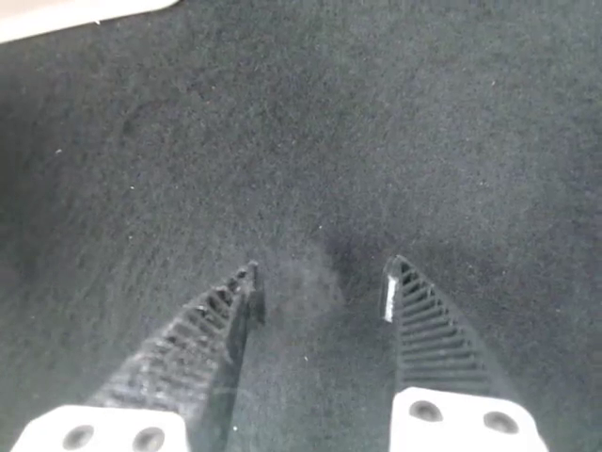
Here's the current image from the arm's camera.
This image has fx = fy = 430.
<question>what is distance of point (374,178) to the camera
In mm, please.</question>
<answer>Around 162 mm</answer>
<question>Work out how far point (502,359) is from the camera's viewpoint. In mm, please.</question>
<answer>Around 153 mm</answer>
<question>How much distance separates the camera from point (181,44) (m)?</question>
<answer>Around 0.172 m</answer>
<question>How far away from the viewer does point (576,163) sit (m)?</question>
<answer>Around 0.159 m</answer>
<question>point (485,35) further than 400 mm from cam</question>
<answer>No</answer>
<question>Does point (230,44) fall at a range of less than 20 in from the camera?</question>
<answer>Yes</answer>
